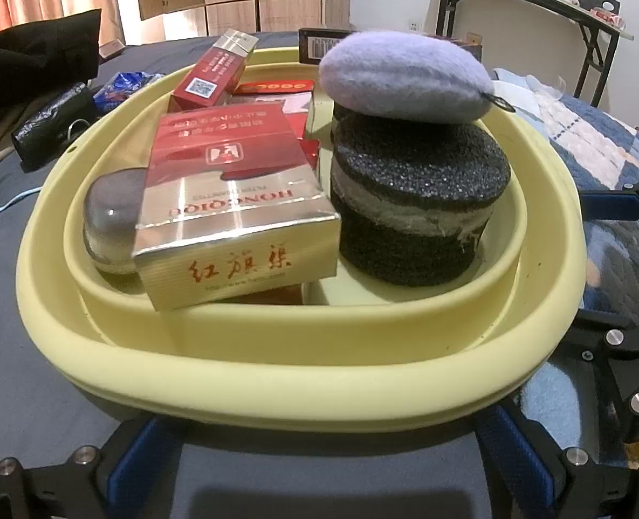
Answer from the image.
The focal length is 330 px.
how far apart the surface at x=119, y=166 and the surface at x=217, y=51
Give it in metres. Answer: 0.084
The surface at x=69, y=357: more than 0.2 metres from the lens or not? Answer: No.
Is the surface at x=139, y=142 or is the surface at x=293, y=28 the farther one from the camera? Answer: surface at x=293, y=28
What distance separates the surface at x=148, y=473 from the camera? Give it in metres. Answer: 0.067
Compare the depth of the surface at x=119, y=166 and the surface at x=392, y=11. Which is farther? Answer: surface at x=392, y=11
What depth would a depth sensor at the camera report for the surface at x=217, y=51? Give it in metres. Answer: 0.156
